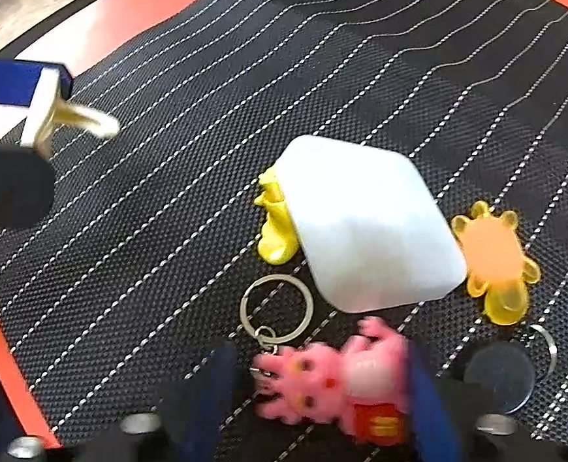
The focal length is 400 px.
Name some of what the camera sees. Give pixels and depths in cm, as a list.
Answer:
- pink pig keychain [342,393]: 10.6 cm
- yellow toy [275,223]: 13.6 cm
- orange toy [498,263]: 12.0 cm
- white square lid [370,234]: 11.0 cm
- round dark tag [498,376]: 10.9 cm

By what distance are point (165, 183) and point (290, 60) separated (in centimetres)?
9.3

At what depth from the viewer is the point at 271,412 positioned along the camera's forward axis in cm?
11.2

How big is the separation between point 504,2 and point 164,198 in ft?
0.906

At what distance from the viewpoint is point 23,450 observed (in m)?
0.062

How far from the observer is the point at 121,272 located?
14.5 centimetres

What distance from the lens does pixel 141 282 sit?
0.468 ft

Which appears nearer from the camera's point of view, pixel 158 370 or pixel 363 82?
pixel 158 370

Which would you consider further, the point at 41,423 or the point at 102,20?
the point at 102,20

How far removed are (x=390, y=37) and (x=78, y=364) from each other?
0.219m

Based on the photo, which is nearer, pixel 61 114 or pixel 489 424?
pixel 489 424

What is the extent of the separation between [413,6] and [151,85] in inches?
6.86

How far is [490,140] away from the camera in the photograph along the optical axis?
15.6 cm

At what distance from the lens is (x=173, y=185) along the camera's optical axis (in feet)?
0.542

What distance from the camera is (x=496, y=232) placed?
0.410ft

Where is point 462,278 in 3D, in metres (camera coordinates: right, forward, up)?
(0.057, 0.120, -0.015)

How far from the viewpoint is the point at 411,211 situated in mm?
125

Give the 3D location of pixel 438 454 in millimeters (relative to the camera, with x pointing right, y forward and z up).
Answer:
(32, 71, -47)
